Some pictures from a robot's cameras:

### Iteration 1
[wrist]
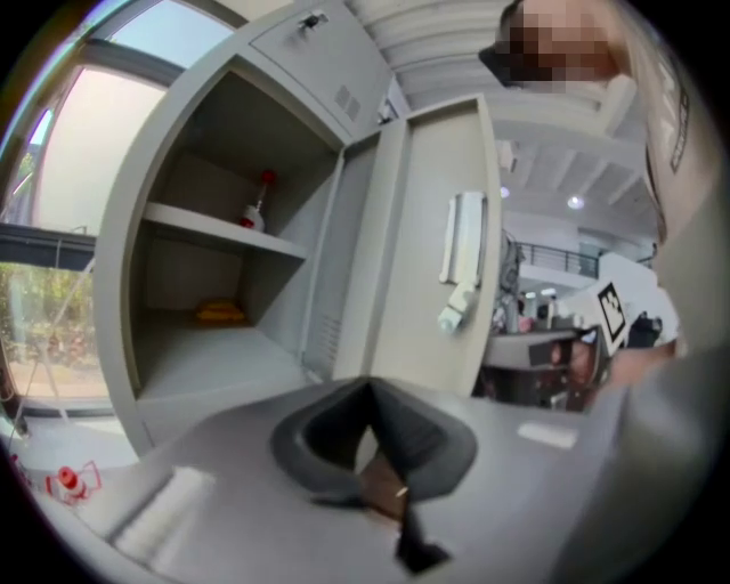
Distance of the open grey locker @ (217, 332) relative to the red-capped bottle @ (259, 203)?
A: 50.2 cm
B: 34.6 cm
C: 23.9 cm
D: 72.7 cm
B: 34.6 cm

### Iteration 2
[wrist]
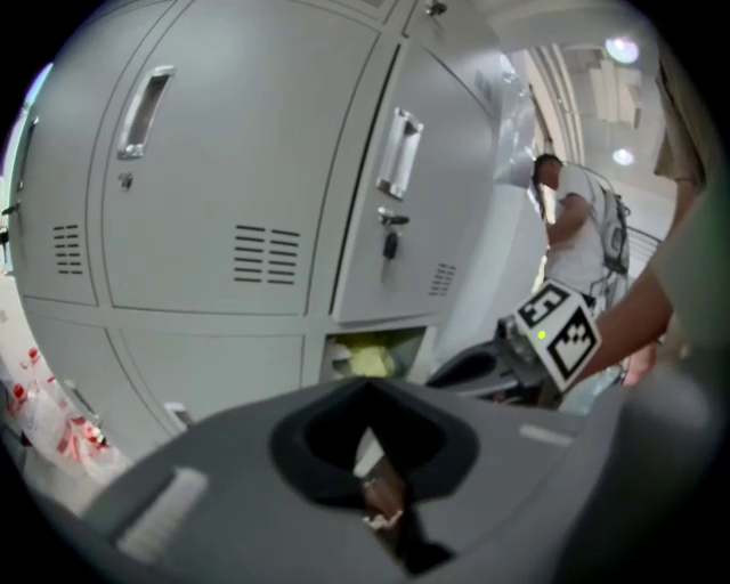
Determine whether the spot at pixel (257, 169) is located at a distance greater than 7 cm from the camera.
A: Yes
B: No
A: Yes
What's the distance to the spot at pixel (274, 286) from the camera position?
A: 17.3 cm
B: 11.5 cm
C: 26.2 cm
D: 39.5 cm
A: 17.3 cm
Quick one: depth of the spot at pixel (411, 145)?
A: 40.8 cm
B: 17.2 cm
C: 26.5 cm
B: 17.2 cm
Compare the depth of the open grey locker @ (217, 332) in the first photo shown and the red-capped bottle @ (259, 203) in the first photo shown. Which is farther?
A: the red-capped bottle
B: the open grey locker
A: the red-capped bottle

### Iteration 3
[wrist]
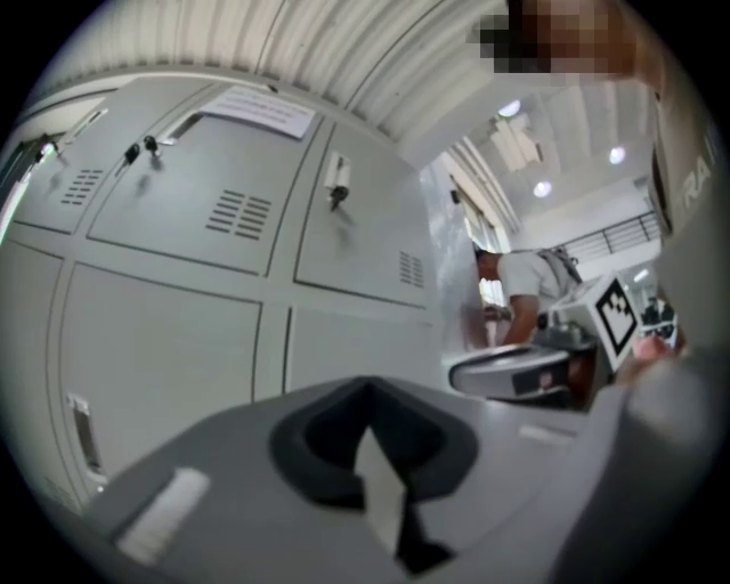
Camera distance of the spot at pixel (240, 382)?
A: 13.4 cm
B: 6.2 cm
A: 13.4 cm
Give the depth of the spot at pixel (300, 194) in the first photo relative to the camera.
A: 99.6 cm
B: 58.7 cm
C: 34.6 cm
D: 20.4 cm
C: 34.6 cm
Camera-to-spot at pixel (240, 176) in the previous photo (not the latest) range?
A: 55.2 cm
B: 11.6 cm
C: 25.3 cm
B: 11.6 cm
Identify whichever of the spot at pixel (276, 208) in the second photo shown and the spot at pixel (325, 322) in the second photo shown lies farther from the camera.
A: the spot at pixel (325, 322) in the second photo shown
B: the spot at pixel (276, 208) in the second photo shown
A: the spot at pixel (325, 322) in the second photo shown
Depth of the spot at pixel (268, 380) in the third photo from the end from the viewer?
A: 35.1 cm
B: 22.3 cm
B: 22.3 cm
